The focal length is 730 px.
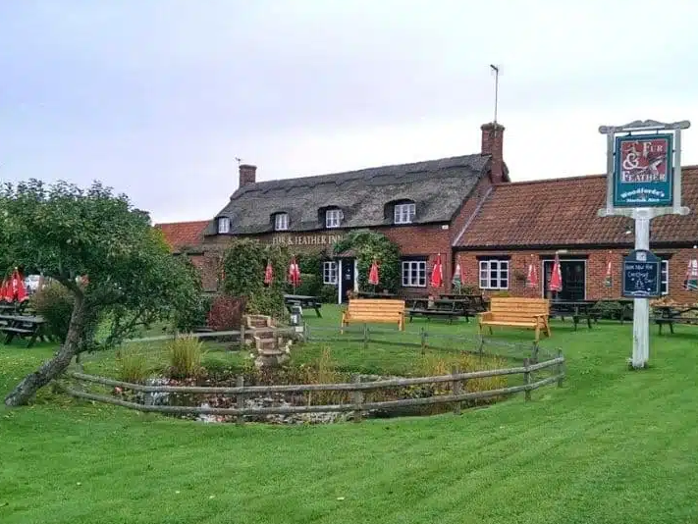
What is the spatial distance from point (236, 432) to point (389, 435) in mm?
1838

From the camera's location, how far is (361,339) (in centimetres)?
1788

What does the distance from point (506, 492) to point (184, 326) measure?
42.7 ft

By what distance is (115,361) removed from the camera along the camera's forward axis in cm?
1495

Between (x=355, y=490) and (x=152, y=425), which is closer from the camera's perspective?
(x=355, y=490)

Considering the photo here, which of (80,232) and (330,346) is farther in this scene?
(330,346)

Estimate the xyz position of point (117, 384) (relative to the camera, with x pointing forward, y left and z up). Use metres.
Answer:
(9.79, 3.10, -1.64)

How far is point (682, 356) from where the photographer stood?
45.8ft

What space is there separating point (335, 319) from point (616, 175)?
12385 mm

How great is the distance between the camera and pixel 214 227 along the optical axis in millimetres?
40079

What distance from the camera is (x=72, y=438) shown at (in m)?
8.32

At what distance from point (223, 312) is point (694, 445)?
12958mm

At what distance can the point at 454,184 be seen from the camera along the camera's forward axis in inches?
1239

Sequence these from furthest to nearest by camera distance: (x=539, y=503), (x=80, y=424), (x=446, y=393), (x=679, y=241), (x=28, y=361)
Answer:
(x=679, y=241) → (x=28, y=361) → (x=446, y=393) → (x=80, y=424) → (x=539, y=503)

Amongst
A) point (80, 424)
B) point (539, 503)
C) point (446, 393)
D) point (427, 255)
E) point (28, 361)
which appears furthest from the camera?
point (427, 255)

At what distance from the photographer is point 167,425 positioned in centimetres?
905

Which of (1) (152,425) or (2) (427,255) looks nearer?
(1) (152,425)

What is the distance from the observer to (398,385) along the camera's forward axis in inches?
367

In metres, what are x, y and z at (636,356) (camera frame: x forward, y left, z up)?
(12.88, -5.03, -1.66)

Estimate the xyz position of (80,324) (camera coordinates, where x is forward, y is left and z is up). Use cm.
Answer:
(1020, 373, -87)

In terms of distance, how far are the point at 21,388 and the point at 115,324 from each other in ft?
5.03

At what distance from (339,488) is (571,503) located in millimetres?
1871

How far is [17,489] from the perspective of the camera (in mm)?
6354
